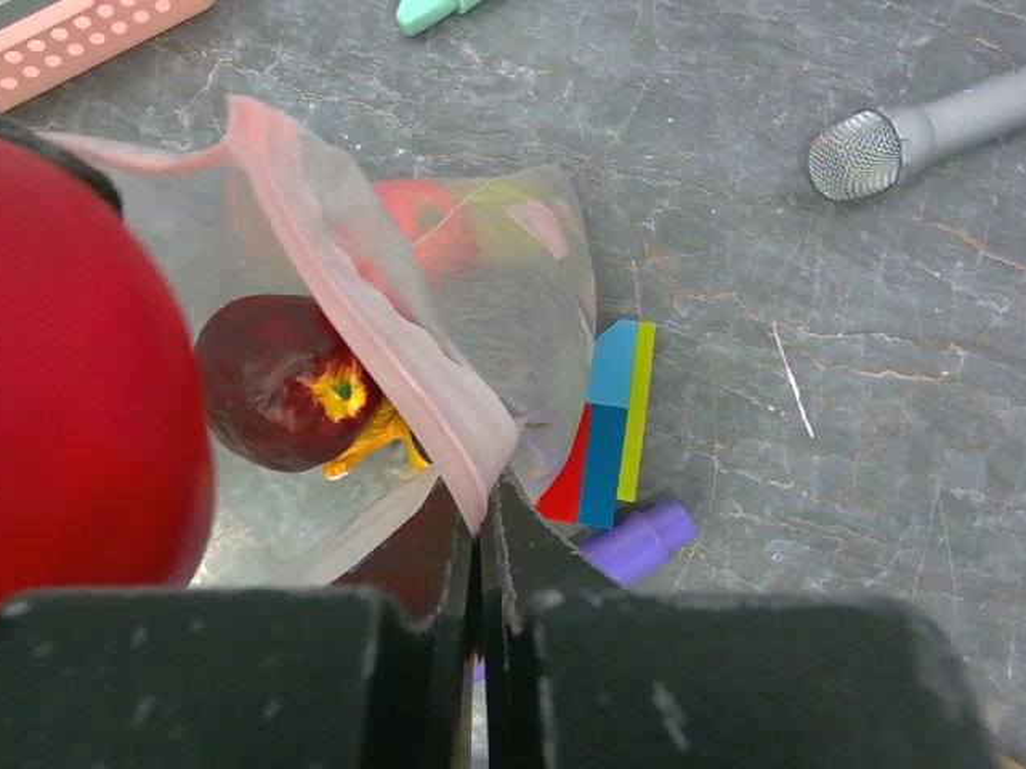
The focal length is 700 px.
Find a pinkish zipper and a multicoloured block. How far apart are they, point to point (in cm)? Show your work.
Pinkish zipper: pixel (356, 306), depth ≈ 12.2 cm
Multicoloured block: pixel (605, 423), depth ≈ 36.5 cm
Offset in the image plane ≈ 9.2 cm
Depth offset = 36.5 − 12.2 = 24.3 cm
Straight-line distance = √(offset in the image plane² + depth offset²) = √(9.2² + 24.3²) = 26.0 cm
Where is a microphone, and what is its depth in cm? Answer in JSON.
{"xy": [964, 120], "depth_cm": 38.0}
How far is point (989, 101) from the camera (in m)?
0.38
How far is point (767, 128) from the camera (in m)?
0.42
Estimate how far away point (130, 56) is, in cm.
43.5
